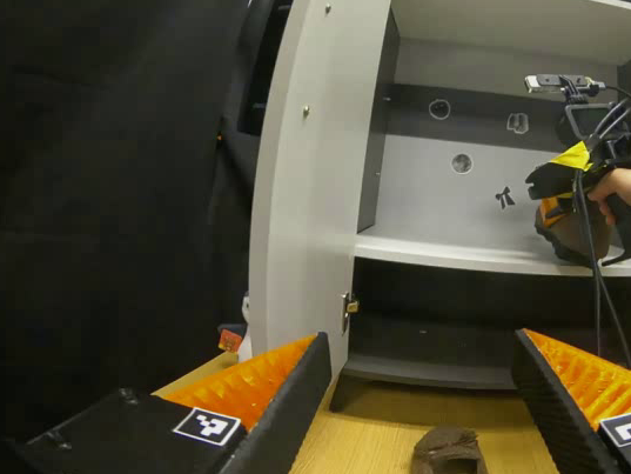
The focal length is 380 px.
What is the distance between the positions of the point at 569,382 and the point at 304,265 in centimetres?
29.6

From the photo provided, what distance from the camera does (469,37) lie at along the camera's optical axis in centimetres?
68.0

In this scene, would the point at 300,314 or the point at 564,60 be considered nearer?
the point at 300,314

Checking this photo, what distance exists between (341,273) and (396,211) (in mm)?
410

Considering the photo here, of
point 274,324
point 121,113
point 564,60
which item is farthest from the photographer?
point 121,113

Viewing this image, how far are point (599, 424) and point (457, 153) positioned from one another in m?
0.83

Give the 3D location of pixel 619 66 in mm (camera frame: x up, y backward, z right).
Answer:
(448, -582, 701)

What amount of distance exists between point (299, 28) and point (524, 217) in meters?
0.74

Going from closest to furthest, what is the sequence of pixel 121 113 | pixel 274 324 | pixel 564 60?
pixel 274 324, pixel 564 60, pixel 121 113

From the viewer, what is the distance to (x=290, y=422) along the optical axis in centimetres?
10.8

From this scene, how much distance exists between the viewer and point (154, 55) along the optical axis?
0.91 m

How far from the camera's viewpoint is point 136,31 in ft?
2.73

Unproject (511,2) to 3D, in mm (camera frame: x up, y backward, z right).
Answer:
(467, -472, 319)

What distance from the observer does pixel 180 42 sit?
969mm

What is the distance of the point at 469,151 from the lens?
0.79 meters

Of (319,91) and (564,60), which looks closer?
(319,91)

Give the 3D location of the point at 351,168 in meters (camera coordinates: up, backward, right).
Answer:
(0.105, -0.503, 0.048)

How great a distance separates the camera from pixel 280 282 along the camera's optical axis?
31.8 cm

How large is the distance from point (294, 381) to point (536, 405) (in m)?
0.09

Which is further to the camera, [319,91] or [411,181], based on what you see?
[411,181]

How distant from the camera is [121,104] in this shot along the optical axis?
881 mm

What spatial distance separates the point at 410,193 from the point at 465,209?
0.456 feet

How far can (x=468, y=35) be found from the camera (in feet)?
2.22
